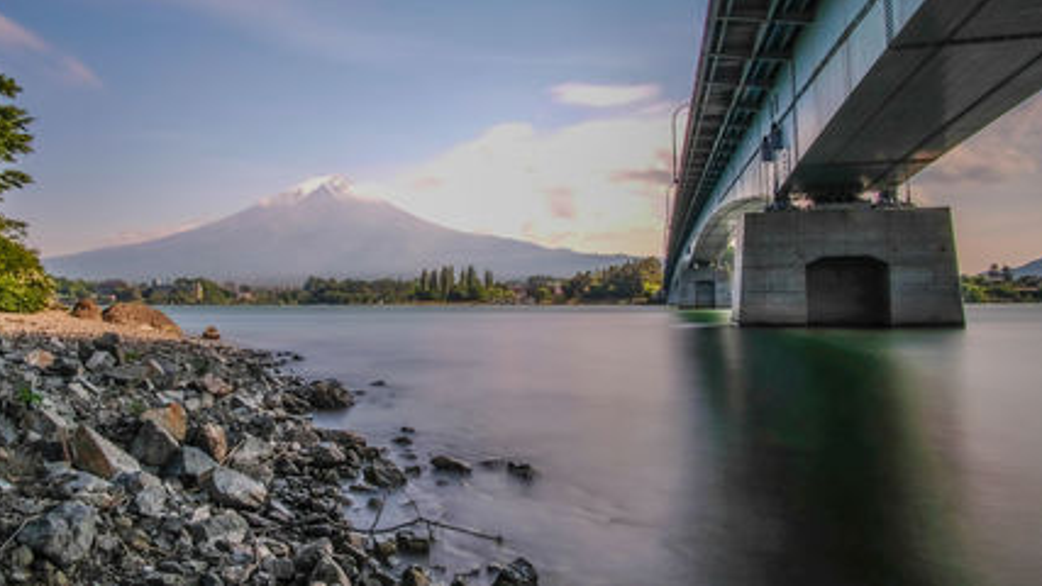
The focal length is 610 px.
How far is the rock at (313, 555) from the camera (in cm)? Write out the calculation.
Edges: (295, 564), (331, 543)
Actual size ≈ 29.1 cm
Size in the image = sqrt((331 - 295)^2 + (564 - 543)^2) = 42 px
Depth = focal length * actual size / size in the image = 610 * 29.1 / 42 = 422.6 cm
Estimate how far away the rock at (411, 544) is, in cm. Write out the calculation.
Edges: (394, 538), (431, 546)
Actual size ≈ 33.3 cm
Size in the image = sqrt((431 - 394)^2 + (546 - 538)^2) = 38 px
Depth = focal length * actual size / size in the image = 610 * 33.3 / 38 = 534.6 cm
